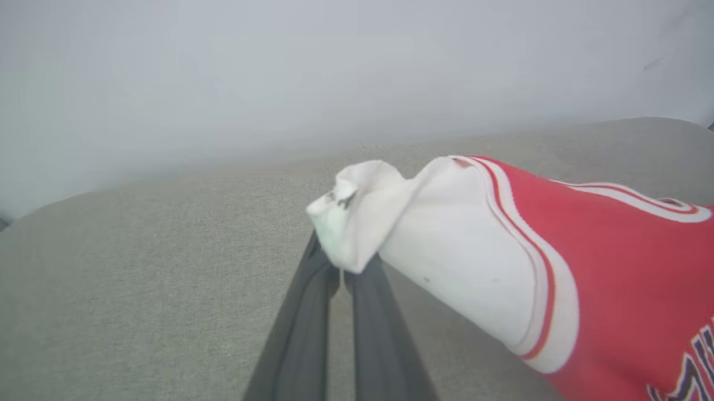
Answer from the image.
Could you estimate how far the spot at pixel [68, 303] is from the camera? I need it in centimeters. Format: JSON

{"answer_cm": 22.7}

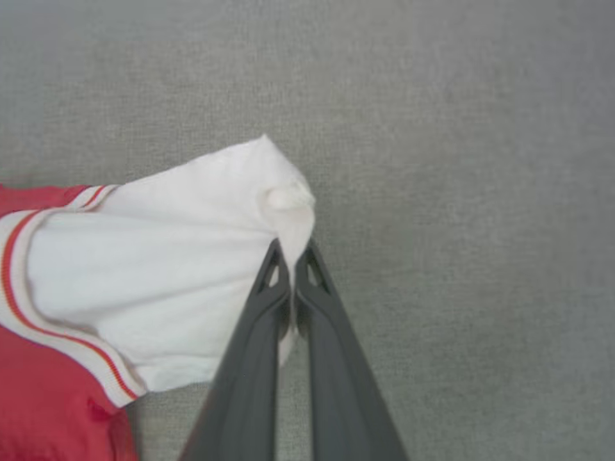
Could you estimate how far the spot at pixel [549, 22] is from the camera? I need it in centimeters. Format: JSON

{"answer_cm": 23.4}

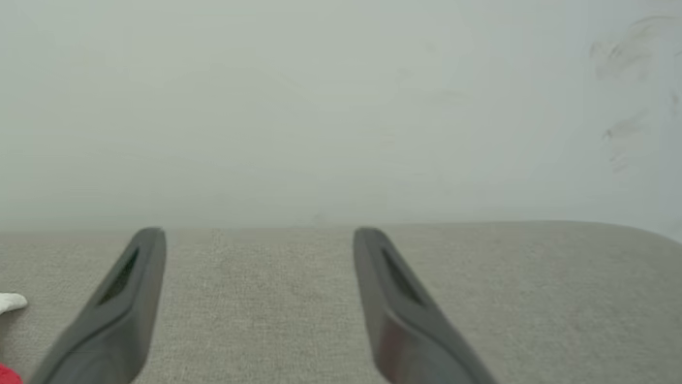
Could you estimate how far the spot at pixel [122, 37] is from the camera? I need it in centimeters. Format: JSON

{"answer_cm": 49.4}

